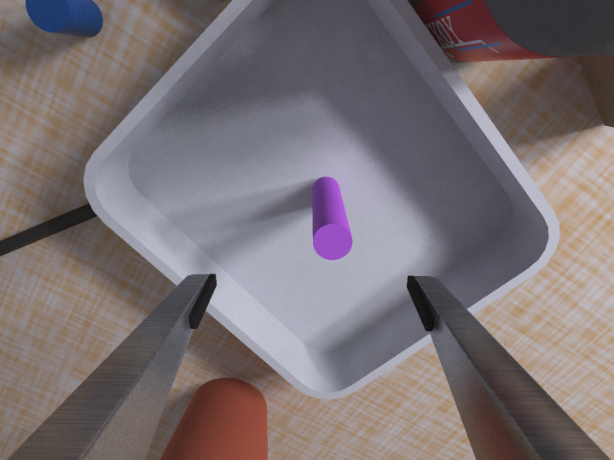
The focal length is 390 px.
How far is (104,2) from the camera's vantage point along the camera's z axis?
203 millimetres

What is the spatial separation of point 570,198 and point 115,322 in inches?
12.24

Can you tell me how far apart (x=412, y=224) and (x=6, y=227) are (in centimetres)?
25.8

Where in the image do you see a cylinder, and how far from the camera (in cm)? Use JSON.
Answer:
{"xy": [329, 221], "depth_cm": 16.5}

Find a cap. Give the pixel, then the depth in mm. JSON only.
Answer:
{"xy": [66, 16], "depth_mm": 178}

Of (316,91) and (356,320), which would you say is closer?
(316,91)

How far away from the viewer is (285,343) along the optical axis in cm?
25.9

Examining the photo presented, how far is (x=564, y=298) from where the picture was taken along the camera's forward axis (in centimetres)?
26.8

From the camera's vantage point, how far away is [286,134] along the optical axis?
22.5 centimetres

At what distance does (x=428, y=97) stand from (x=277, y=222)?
0.371ft

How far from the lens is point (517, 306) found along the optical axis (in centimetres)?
27.0

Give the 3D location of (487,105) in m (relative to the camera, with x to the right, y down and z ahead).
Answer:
(0.101, -0.070, 0.221)

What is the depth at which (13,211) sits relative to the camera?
247 mm

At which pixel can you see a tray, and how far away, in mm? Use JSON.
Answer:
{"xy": [293, 127], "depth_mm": 223}

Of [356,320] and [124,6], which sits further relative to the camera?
[356,320]

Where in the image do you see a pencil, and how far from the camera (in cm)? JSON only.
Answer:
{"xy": [47, 229], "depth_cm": 24.2}

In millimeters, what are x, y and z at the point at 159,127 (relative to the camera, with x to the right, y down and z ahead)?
(-84, -59, 224)

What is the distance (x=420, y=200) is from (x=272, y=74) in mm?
113

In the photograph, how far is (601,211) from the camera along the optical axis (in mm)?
244

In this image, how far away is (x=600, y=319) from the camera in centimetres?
27.4

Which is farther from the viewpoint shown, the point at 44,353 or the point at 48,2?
the point at 44,353
